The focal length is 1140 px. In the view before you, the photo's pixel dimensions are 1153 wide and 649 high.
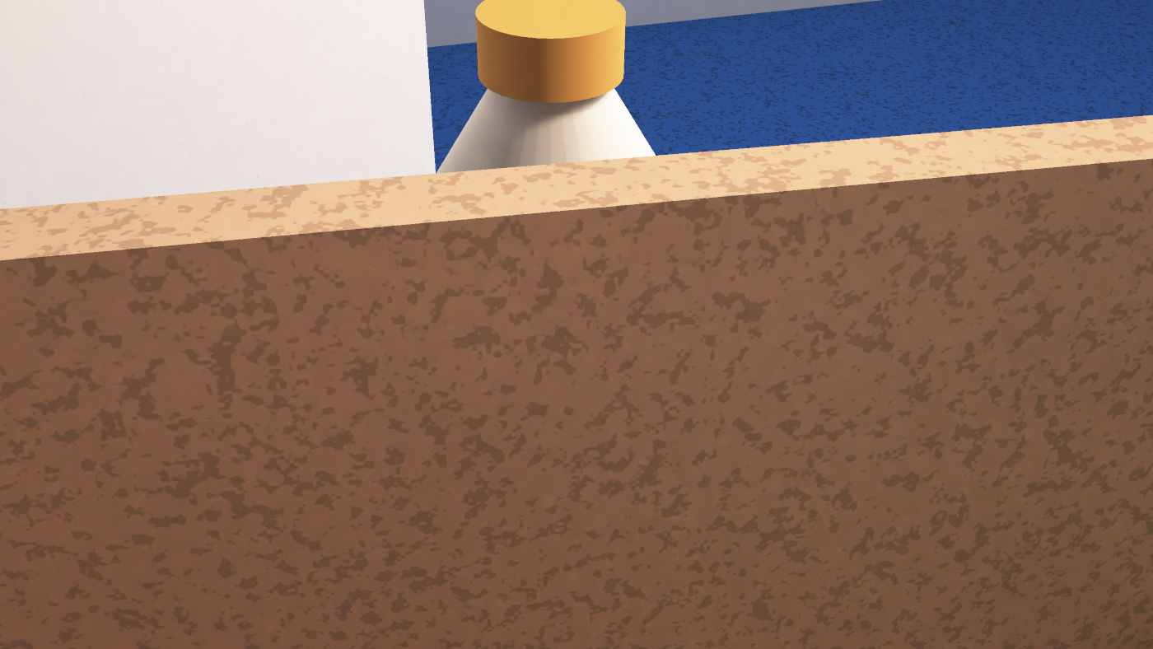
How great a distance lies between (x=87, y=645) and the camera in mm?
155

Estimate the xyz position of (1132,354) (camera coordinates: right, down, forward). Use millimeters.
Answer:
(79, 4, 162)

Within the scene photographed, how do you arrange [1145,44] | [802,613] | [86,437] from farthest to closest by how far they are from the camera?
[1145,44]
[802,613]
[86,437]

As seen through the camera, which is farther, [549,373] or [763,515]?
[763,515]

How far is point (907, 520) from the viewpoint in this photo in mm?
173

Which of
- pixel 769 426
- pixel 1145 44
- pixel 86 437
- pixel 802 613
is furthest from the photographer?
pixel 1145 44

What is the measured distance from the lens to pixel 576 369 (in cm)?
14.4

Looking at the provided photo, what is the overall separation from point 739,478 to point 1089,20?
3.088m

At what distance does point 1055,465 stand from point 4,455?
0.475 feet

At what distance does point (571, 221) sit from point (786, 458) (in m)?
0.052

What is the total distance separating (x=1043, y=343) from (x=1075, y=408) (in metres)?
0.015

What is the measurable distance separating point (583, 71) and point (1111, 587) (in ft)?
0.433

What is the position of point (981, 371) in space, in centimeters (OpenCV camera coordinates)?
(5.6, 0.6, 15.8)

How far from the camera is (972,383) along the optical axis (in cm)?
15.9

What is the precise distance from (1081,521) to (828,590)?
4.2 centimetres

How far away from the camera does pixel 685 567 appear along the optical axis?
0.555ft

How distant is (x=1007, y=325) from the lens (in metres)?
0.154

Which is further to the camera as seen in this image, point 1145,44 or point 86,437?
point 1145,44

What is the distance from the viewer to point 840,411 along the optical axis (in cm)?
15.7

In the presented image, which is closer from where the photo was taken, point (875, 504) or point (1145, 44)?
point (875, 504)

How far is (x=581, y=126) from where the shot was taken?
228 millimetres

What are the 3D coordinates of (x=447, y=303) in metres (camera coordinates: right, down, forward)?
(-0.015, -0.002, 0.135)

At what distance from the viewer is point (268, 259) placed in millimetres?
127
